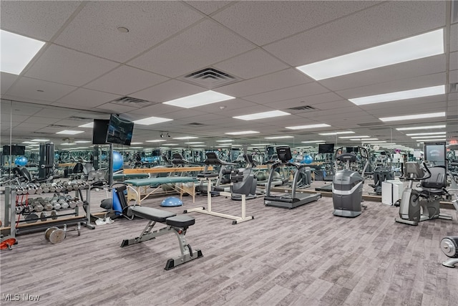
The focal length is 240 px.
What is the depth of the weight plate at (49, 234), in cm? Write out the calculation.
Opposite edges: (56, 226), (46, 240)
True span ≈ 24.4 cm
Span in the image = √((56 − 46)² + (240 − 226)²) = 17 px
Distance from the camera = focal length × true span / span in the image = 240 × 24.4 / 17 = 344.5 cm
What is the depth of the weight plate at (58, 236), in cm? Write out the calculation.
Opposite edges: (49, 236), (65, 236)
True span ≈ 23.6 cm
Span in the image = 65 − 49 = 16 px
Distance from the camera = focal length × true span / span in the image = 240 × 23.6 / 16 = 354.0 cm
